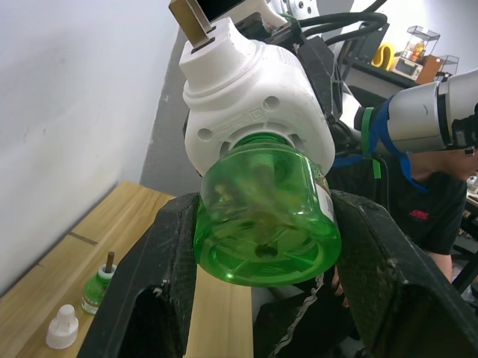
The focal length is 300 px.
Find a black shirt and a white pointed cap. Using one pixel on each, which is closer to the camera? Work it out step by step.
Black shirt: pixel (433, 202), depth ≈ 83.2 cm
White pointed cap: pixel (61, 328), depth ≈ 29.6 cm
Compare the depths: 29.6 < 83.2
Closer: white pointed cap
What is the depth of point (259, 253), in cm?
8.6
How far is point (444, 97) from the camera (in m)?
0.238
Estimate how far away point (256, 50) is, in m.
0.101
